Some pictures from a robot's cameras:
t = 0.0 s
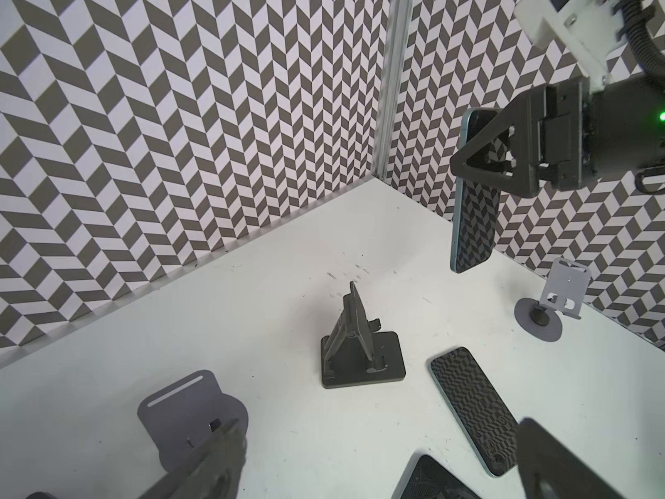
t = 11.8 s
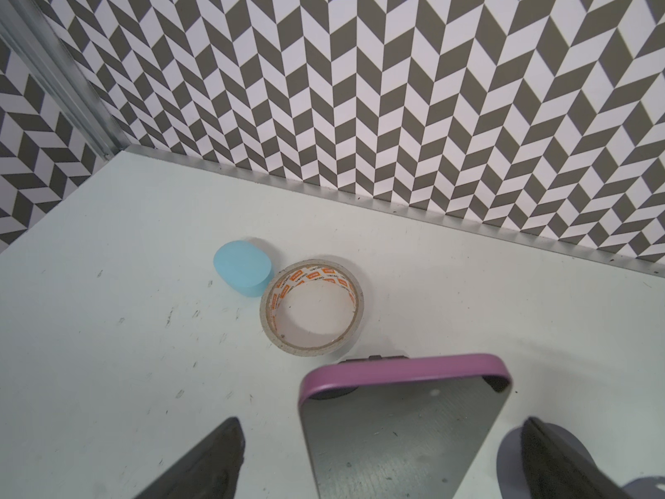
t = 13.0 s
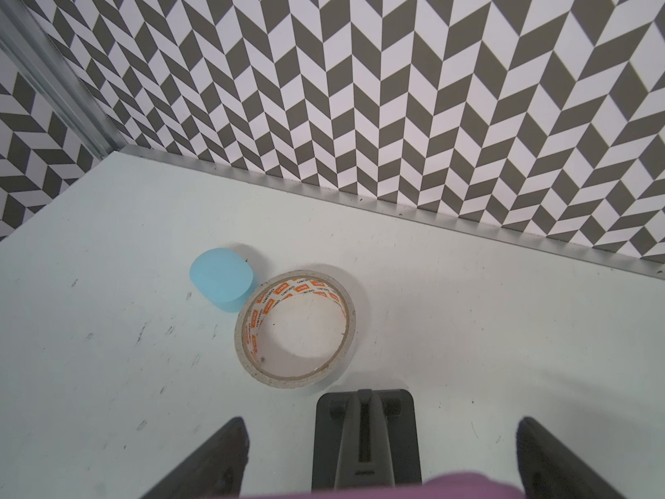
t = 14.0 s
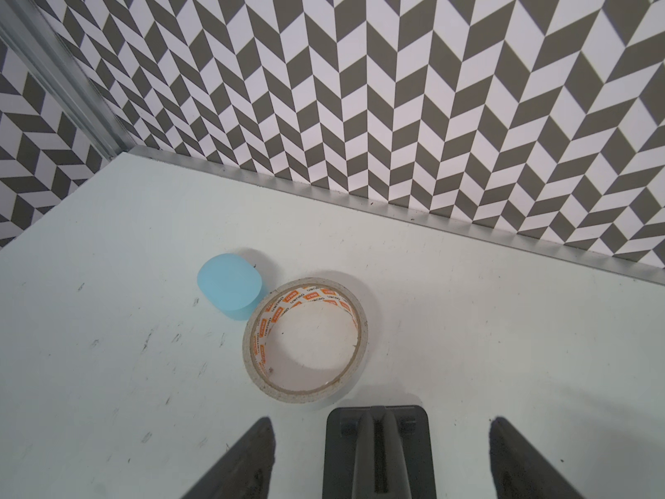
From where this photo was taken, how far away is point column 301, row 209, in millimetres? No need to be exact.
328 mm

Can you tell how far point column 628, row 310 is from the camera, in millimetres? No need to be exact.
213 mm

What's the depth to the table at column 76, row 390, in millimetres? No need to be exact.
235 mm

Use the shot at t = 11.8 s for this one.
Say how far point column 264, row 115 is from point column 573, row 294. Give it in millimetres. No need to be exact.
405 mm

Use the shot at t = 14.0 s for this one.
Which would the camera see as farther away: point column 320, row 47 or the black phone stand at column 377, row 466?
Point column 320, row 47

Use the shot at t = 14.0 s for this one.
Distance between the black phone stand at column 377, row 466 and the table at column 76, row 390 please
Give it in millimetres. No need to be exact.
235 mm

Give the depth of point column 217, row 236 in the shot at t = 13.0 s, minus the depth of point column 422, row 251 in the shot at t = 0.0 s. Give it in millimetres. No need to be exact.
-225 mm

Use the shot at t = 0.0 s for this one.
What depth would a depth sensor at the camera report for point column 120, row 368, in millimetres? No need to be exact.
386 mm

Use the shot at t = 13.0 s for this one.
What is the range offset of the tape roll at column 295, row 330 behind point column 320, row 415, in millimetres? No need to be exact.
48 mm

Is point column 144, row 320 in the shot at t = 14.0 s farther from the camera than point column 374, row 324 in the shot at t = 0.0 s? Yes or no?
No

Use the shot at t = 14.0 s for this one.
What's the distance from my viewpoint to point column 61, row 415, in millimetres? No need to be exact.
225 mm

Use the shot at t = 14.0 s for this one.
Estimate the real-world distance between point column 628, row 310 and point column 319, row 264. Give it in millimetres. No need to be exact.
290 mm

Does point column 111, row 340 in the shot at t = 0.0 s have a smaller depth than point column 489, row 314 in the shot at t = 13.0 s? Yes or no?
No

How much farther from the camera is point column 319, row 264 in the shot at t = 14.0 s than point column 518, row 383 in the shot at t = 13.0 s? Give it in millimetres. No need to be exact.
83 mm

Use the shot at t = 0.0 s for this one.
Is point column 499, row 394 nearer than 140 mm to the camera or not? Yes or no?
No

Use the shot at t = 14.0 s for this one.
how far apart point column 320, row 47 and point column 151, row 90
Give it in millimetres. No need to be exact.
231 mm

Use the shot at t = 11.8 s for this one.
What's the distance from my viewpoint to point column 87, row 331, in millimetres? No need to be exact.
284 mm

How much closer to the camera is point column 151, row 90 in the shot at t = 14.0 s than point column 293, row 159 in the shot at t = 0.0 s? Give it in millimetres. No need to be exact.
199 mm

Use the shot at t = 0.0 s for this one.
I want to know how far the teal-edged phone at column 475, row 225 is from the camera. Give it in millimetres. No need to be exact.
264 mm

